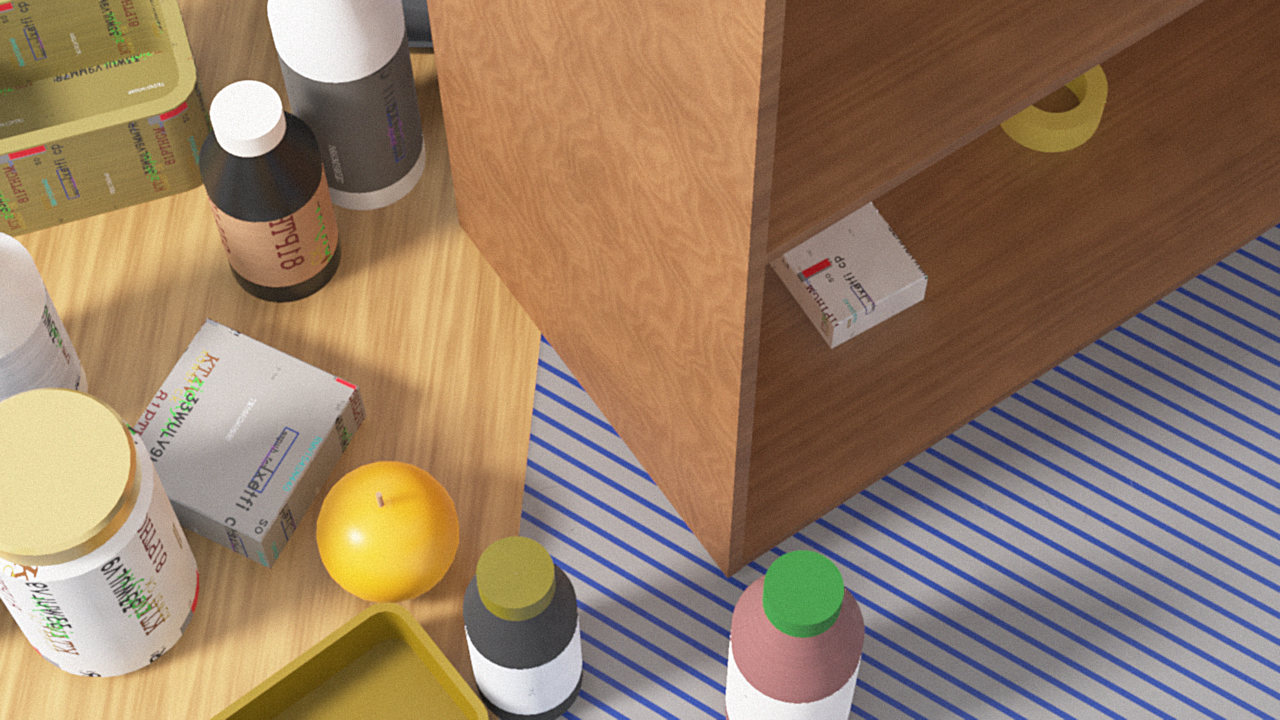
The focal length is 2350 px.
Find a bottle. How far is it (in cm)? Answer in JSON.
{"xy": [795, 643], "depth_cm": 88.2}
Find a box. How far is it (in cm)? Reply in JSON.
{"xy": [246, 439], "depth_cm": 102.1}
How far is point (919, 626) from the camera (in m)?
1.010
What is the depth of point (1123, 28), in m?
0.830
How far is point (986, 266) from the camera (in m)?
1.085
